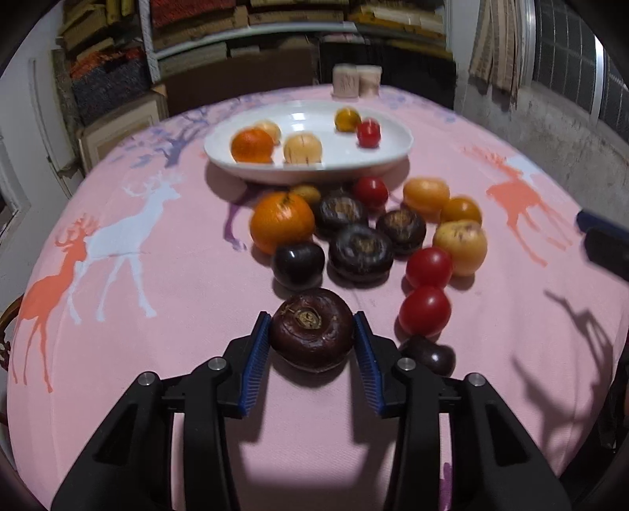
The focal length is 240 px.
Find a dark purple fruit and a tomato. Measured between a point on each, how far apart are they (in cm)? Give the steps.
Dark purple fruit: at (311, 332), depth ≈ 10.5 cm
Tomato: at (424, 311), depth ≈ 11.4 cm
Gap across the image ≈ 5.9 cm
Depth gap = 11.4 - 10.5 = 0.9 cm
Distance = √(gap across the image² + depth gap²) = √(5.9² + 0.9²) = 6.0 cm
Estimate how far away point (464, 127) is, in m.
0.378
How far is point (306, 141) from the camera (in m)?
0.222
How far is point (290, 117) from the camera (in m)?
0.344
